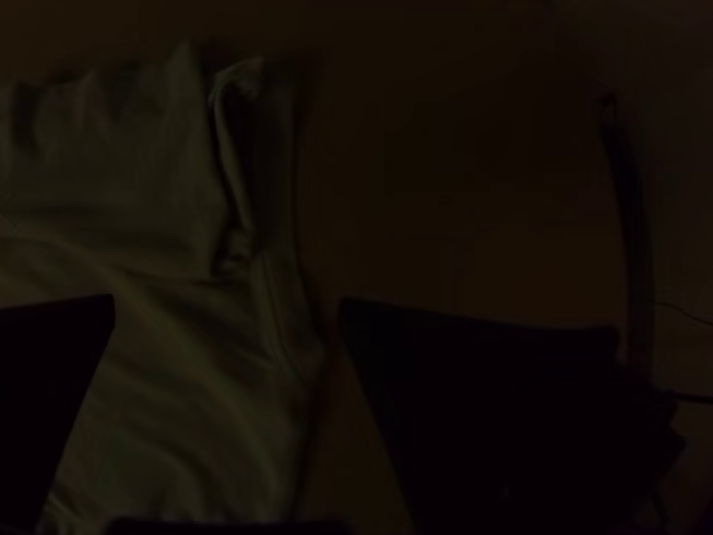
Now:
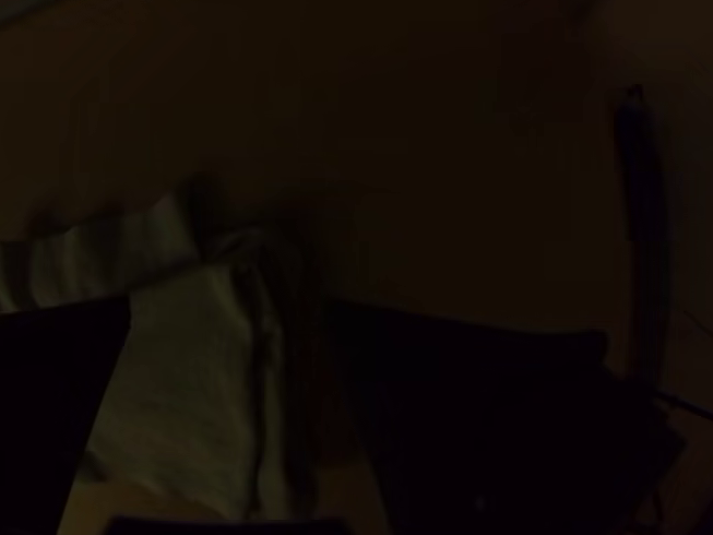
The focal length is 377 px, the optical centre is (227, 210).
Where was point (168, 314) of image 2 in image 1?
[170, 135]
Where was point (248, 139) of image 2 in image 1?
[254, 11]
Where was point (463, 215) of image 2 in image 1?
[436, 75]
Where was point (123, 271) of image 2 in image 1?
[132, 103]
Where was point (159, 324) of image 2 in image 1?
[160, 145]
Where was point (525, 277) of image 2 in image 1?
[503, 134]
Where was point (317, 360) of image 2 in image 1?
[314, 181]
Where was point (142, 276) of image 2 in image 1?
[149, 105]
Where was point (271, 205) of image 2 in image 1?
[271, 53]
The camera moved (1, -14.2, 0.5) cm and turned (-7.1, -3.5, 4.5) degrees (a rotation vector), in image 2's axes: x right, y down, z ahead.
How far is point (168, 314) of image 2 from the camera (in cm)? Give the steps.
Same point in image 1: (170, 135)
Lens distortion: small
Corrected for the turn = (170, 135) rotated by (7.1, 3.5, -4.5) degrees = (184, 90)
Parallax in y = 90 - 314 = -224 px
Pixels from centre = 90 - 210 = -120 px
Depth = (focal length × move down - pixels from centre × move ahead) / parallax = (377 × (-14.2) - (-120) × 0.5) / (-224) = (-5353.4 - (-60)) / (-224) = -5293.4 / (-224) = 23.6 cm
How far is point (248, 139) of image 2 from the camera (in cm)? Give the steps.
Same point in image 1: (254, 11)
Lens distortion: too large to triangulate
Depth by eye ≈ 23.4 cm
